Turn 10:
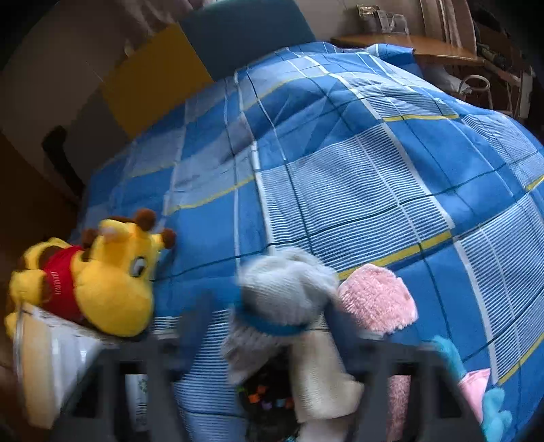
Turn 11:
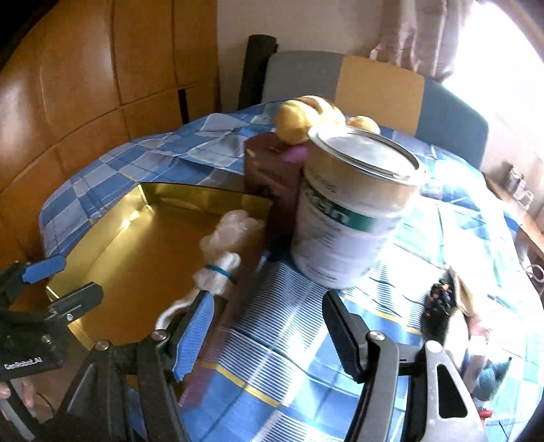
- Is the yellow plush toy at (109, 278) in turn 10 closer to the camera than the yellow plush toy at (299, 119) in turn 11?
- Yes
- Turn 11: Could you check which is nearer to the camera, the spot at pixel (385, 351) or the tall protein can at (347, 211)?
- The spot at pixel (385, 351)
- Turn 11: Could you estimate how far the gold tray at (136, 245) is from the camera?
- 29.5 cm
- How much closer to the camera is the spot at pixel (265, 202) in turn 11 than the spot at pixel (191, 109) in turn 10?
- 19.0 cm
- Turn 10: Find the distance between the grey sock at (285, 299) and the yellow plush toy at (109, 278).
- 17.0 cm
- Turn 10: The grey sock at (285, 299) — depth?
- 9.0 cm
